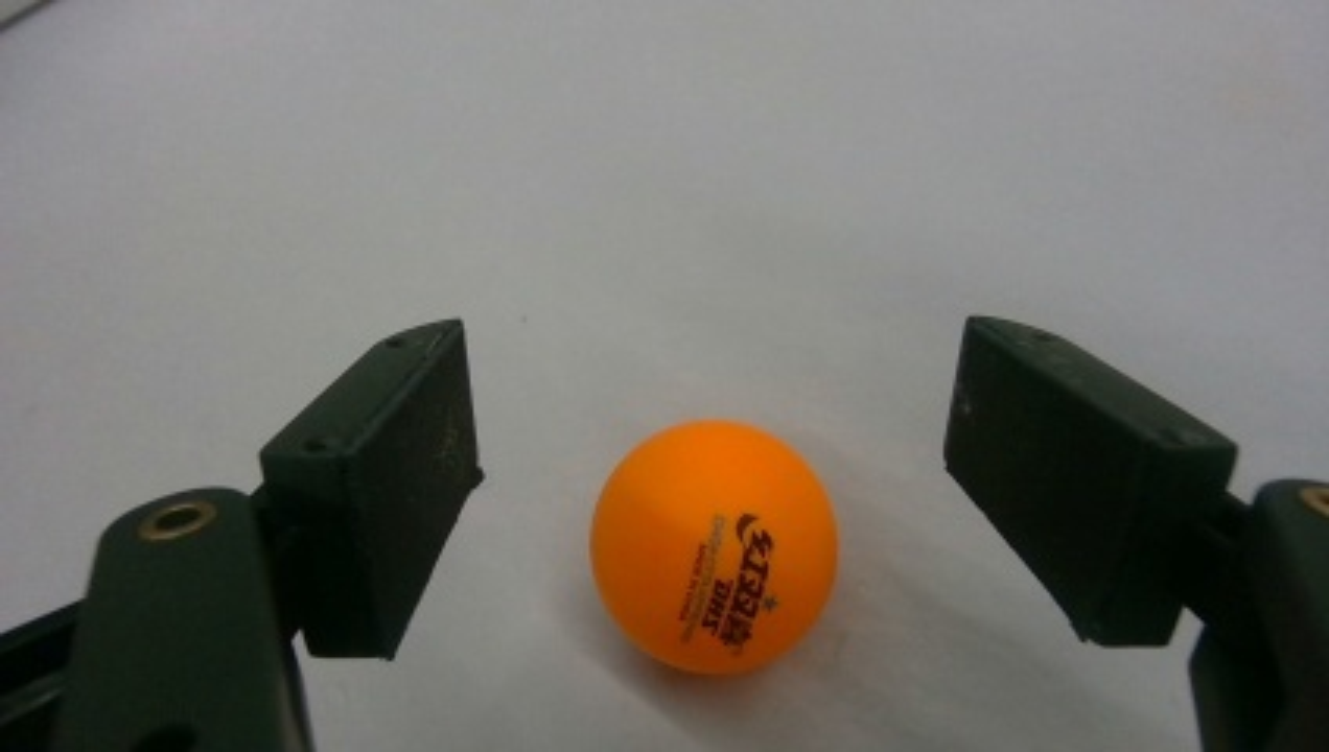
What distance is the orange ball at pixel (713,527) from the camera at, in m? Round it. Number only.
0.09
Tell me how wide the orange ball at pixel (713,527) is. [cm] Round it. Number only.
4
